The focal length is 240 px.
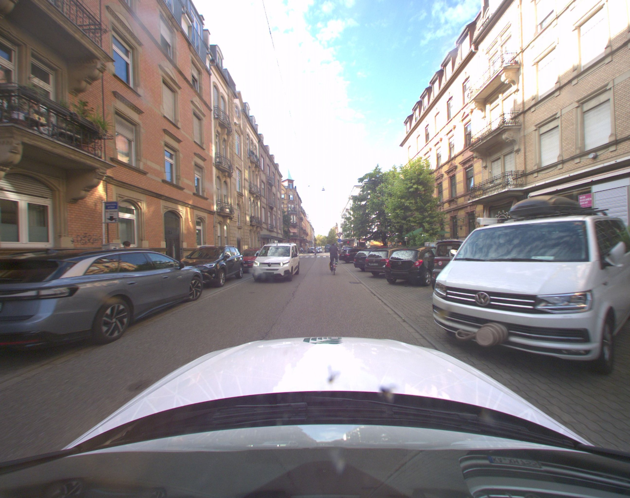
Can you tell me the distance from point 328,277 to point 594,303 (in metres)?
9.97

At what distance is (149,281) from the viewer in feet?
15.9

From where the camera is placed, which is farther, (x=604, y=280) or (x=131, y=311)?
(x=131, y=311)

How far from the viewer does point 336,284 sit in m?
9.98

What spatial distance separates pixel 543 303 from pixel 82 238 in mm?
11518

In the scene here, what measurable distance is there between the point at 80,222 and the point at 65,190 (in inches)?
40.4

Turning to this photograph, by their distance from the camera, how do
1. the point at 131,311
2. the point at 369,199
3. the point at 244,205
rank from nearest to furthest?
the point at 131,311
the point at 244,205
the point at 369,199

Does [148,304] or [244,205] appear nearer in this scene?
[148,304]

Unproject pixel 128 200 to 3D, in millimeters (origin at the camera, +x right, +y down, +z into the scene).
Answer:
(-7967, -1947, 9821)

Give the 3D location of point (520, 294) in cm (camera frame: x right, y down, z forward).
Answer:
(248, 57, 290)

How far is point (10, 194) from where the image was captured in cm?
614

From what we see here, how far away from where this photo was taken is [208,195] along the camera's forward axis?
16.7 m

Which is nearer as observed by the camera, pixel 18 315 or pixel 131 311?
pixel 18 315

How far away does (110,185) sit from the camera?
895 cm

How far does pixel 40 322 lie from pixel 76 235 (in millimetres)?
6288

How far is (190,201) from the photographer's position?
14.3 meters

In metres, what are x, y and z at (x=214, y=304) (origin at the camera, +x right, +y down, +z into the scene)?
(-2.83, 1.53, 6.39)

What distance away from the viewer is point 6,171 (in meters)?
5.53

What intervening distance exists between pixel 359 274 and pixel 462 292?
33.4 ft

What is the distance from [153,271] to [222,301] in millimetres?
2202

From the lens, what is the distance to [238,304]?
654cm

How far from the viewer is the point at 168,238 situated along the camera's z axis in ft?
41.1

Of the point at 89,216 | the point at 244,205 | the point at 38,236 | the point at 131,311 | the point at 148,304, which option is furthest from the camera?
the point at 244,205
